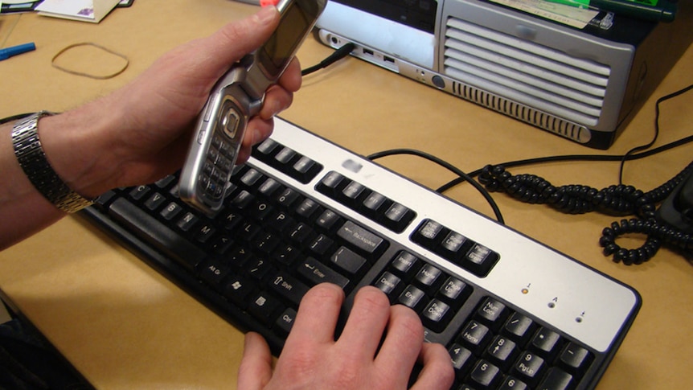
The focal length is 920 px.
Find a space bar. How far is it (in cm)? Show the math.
Pixel: (156, 233)
Edges: (112, 203), (199, 262)
Apparent size = √((199 − 112)² + (262 − 203)²) = 105 px
Physical size ≈ 7.5 cm
Depth = focal length × physical size / apparent size = 920 × 7.5 / 105 = 65.7 cm
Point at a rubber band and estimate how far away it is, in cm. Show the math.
Pixel: (87, 74)
Edges: (51, 59), (129, 63)
Apparent size = √((129 − 51)² + (63 − 59)²) = 78 px
Physical size ≈ 7.5 cm
Depth = focal length × physical size / apparent size = 920 × 7.5 / 78 = 88.5 cm
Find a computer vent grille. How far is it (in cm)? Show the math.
Pixel: (525, 72)
Edges: (444, 42), (602, 100)
Apparent size = √((602 − 444)² + (100 − 42)²) = 168 px
Physical size ≈ 13.1 cm
Depth = focal length × physical size / apparent size = 920 × 13.1 / 168 = 71.7 cm
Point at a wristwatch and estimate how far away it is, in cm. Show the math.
Pixel: (43, 166)
Edges: (17, 122), (71, 212)
Apparent size = √((71 − 17)² + (212 − 122)²) = 105 px
Physical size ≈ 7.7 cm
Depth = focal length × physical size / apparent size = 920 × 7.7 / 105 = 67.5 cm
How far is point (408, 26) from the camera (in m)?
0.772
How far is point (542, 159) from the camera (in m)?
0.712
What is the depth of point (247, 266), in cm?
62.8
